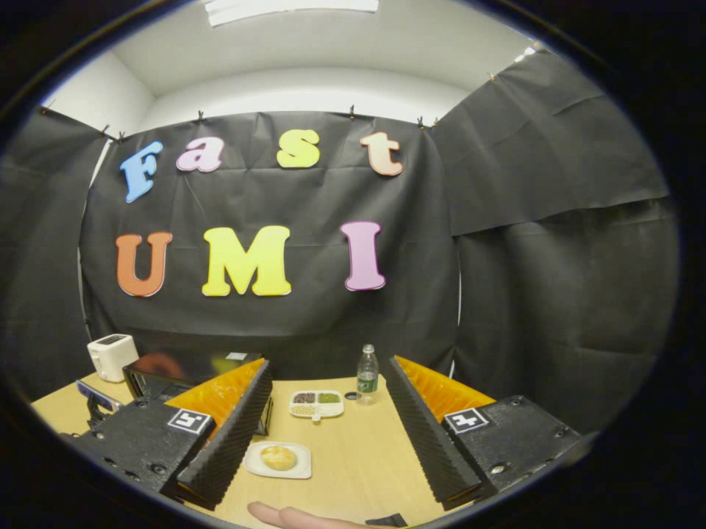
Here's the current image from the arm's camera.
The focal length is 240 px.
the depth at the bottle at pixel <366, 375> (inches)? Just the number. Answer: 24.2
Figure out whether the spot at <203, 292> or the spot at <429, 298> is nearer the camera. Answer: spot at <203, 292>
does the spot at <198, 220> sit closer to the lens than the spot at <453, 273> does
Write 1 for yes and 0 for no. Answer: 1
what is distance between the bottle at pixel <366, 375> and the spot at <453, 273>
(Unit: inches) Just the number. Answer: 27.6
